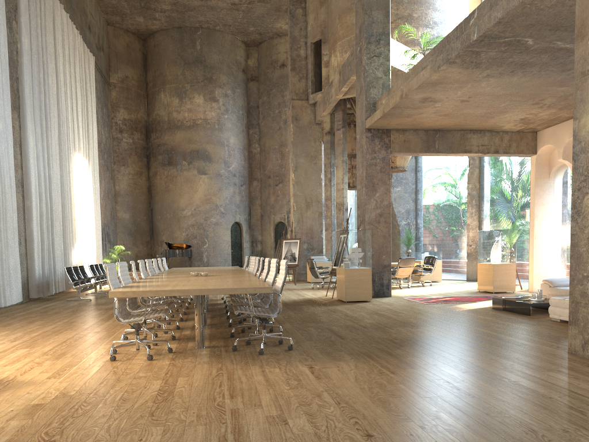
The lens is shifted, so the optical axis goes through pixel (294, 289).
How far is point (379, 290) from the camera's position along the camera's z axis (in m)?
11.8

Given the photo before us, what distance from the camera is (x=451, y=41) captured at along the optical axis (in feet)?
25.5

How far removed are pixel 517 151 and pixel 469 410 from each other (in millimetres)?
10376

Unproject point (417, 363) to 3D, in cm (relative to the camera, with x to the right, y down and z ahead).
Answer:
(120, 72, 495)

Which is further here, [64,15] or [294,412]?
[64,15]

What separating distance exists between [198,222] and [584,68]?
67.6 ft

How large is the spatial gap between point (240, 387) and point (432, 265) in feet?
39.0

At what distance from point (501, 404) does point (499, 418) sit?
321 mm

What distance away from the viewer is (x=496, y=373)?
450cm

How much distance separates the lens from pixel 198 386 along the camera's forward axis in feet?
13.9

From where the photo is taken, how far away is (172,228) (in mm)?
24324

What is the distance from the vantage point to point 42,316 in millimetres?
9364

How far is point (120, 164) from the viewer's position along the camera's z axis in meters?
23.8

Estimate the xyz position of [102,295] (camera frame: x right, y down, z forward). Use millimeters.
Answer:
(-5272, 168, 13850)

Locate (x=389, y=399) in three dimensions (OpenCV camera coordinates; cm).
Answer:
(71, 82, 377)

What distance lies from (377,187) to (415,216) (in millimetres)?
7389

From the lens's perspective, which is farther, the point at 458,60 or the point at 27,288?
the point at 27,288

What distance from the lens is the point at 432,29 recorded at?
14332 mm

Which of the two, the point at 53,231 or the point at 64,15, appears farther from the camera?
the point at 64,15

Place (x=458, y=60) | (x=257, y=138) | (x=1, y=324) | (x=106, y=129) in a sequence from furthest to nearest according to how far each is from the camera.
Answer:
(x=257, y=138)
(x=106, y=129)
(x=1, y=324)
(x=458, y=60)

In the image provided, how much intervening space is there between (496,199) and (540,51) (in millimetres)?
27909

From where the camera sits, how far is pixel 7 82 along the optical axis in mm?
11062

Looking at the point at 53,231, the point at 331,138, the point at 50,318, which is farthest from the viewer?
the point at 331,138
